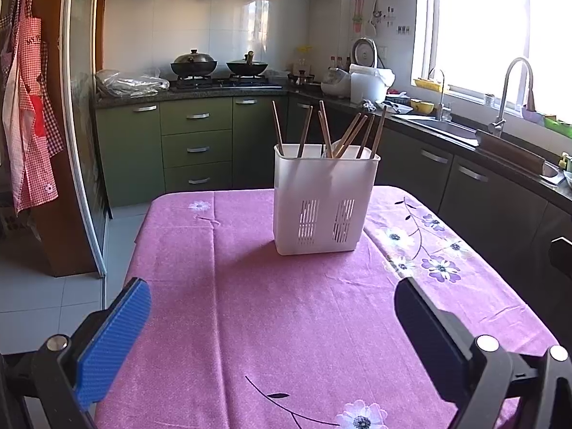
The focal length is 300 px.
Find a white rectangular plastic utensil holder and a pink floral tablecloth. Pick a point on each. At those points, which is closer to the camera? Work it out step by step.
White rectangular plastic utensil holder: at (325, 203), depth: about 41.1 cm
Pink floral tablecloth: at (276, 317), depth: about 33.8 cm
Compare the depths: 33.8 < 41.1
Closer to the camera: pink floral tablecloth
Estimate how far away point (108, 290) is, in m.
1.239
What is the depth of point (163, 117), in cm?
168.0
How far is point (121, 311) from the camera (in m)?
0.088
